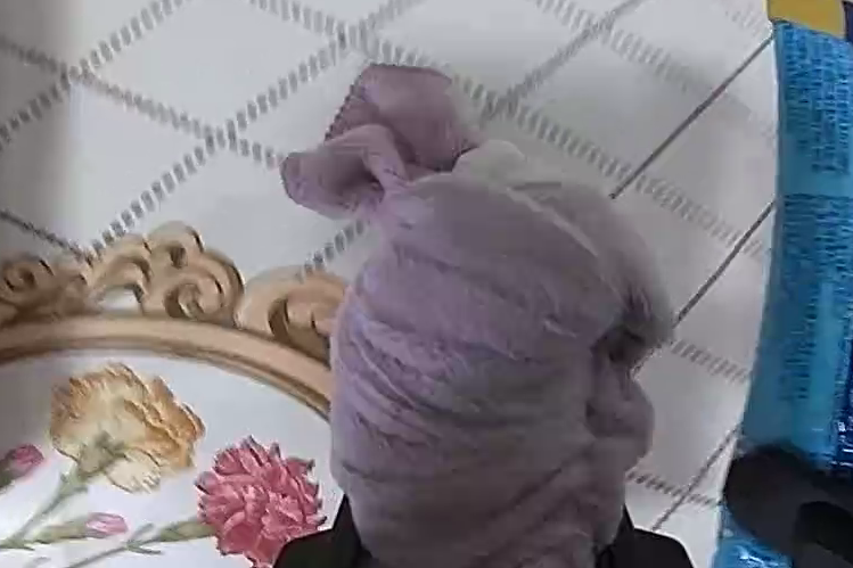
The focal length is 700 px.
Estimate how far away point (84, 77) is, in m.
0.209
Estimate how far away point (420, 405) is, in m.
0.099
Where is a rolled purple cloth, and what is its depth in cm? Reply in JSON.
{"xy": [482, 375], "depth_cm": 9.9}
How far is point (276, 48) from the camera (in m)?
0.231
